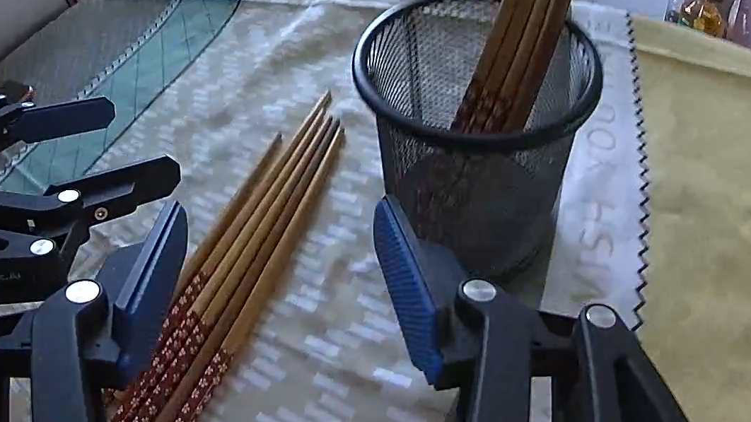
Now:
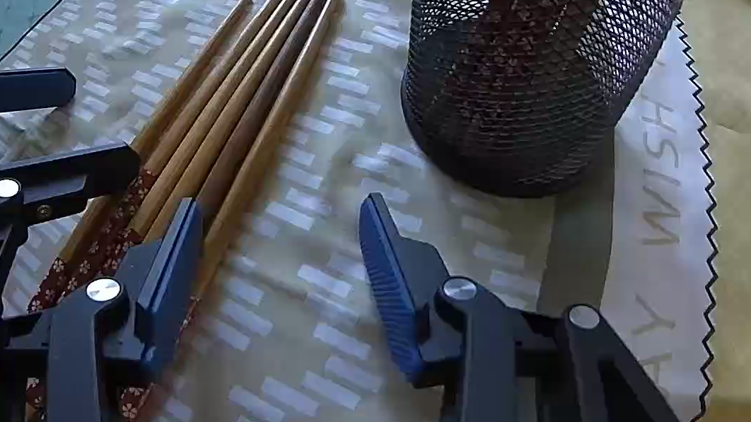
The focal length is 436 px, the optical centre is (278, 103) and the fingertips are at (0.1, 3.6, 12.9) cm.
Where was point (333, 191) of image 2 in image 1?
[332, 285]
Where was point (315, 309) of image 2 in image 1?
[314, 364]
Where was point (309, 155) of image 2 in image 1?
[316, 261]
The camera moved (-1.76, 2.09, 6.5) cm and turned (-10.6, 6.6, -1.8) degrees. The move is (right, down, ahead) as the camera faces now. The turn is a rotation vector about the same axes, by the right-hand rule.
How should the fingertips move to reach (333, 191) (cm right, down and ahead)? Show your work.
Same point in image 1: (332, 285)
Lens distortion: small
With the camera's turn undone = (332, 285) rotated by (10.6, -6.6, 1.8) degrees = (276, 196)
Parallax in x = 276 − 333 = -57 px
Pixels from centre = 276 − 278 = -2 px
Depth = (focal length × move right − pixels from centre × move ahead) / parallax = (436 × (-1.76) − (-2) × 6.5) / (-57) = (-767.36 − (-13)) / (-57) = -754.36 / (-57) = 13.2 cm
Right of the camera = (x − centre x) × depth / focal length = (333 − 278) × 13.2 / 436 = 1.7 cm
Down from the camera = (y − centre y) × depth / focal length = (191 − 103) × 13.2 / 436 = 2.7 cm
From the fingertips = (right, down, depth) − fingertips = (1.7, 2.7, 13.2) − (0.1, 3.6, 12.9) = (1.6, -0.9, 0.3) cm
Between the fingers? maybe
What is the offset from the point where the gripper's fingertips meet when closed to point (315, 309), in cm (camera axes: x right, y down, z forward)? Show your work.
Same point in image 1: (314, 364)
Lens distortion: large, but it mostly cancels out here
With the camera's turn undone = (314, 364) rotated by (10.6, -6.6, 1.8) degrees = (256, 264)
Parallax in x = 256 − 315 = -59 px
Pixels from centre = 256 − 278 = -22 px
Depth = (focal length × move right − pixels from centre × move ahead) / parallax = (436 × (-1.76) − (-22) × 6.5) / (-59) = (-767.36 − (-143)) / (-59) = -624.36 / (-59) = 10.6 cm
Right of the camera ≈ 1.0 cm
Down from the camera ≈ 5.5 cm
From the fingertips = (right, down, depth) − fingertips = (1.0, 5.5, 10.6) − (0.1, 3.6, 12.9) = (0.9, 1.9, -2.3) cm
Between the fingers? maybe
